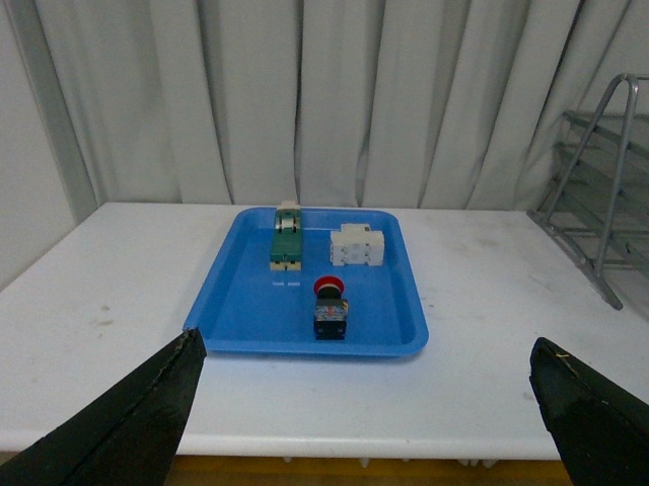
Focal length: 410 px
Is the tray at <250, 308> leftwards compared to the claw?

Yes.

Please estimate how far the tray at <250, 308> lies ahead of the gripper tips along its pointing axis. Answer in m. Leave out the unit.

0.332

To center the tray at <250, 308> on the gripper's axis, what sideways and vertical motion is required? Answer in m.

left by 0.102 / down by 0.254

